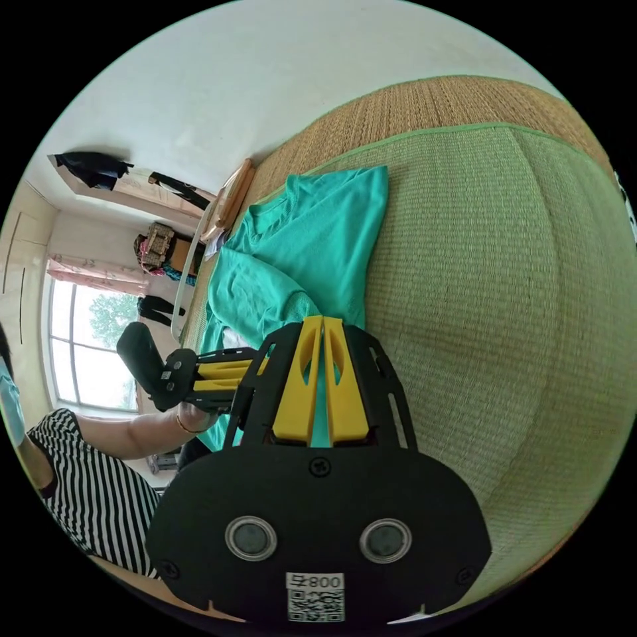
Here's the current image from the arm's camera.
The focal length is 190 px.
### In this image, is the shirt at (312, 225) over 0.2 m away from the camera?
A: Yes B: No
A

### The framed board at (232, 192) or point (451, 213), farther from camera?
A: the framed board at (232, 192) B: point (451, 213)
A

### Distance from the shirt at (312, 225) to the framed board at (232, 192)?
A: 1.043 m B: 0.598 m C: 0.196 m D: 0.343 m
B

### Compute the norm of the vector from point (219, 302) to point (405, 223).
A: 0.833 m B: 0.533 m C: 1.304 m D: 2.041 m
B

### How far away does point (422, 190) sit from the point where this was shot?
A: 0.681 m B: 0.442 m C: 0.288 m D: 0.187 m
D

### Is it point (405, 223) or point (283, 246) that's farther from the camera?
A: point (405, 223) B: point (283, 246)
B

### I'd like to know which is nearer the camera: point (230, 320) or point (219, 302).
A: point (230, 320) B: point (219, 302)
A

